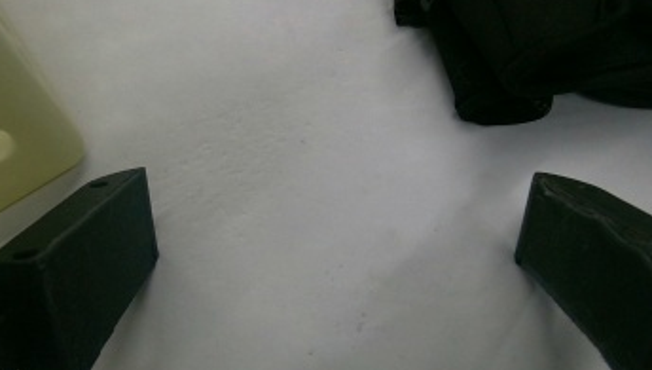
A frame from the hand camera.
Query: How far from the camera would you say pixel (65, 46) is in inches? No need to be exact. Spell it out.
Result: Five inches
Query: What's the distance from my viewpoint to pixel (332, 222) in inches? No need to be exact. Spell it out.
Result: Four inches
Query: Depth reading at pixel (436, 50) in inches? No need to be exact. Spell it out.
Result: Five inches
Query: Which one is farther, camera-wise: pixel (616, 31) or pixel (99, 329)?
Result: Pixel (616, 31)
